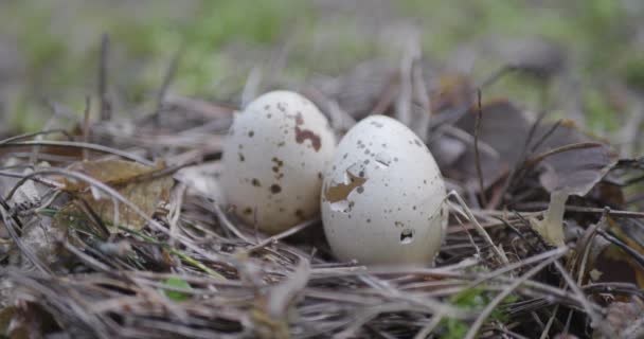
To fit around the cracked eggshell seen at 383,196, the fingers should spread 26 mm.
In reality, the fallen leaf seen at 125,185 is 14 mm wide.
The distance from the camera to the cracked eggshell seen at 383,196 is 145 mm.
